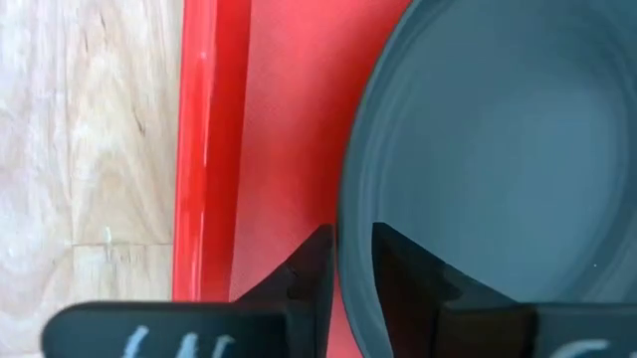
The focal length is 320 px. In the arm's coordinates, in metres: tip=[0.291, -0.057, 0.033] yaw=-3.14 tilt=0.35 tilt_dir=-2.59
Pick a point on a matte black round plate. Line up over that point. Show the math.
Matte black round plate: pixel (490, 160)
Going straight down, the gripper lands at: (315, 204)
Gap right in the image: about 0.087 m
Gap up in the image: about 0.019 m
Image right, in the arm's axes = (cos(yaw), sin(yaw)) = (cos(-3.14), sin(-3.14)) = (-1.000, -0.002)
Image up, in the arm's axes = (-sin(yaw), cos(yaw)) = (0.002, -1.000)
Move = gap right * image right + gap up * image up = 0.087 * (-1.000, -0.002) + 0.019 * (0.002, -1.000) = (-0.087, -0.019) m
Goal = tip + move = (0.291, -0.057) + (-0.087, -0.019) = (0.204, -0.076) m
Length of the move = sqrt((-0.087)^2 + (-0.019)^2) = 0.089 m
Lined up to begin with (within 0.02 m)? 0.089 >= 0.02, so no
